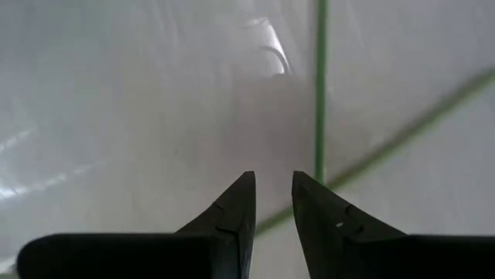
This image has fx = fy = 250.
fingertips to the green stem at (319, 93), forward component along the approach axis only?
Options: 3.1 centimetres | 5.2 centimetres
3.1 centimetres
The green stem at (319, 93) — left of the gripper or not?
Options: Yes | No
No
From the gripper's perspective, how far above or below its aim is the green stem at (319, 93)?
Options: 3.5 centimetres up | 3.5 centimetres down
3.5 centimetres up
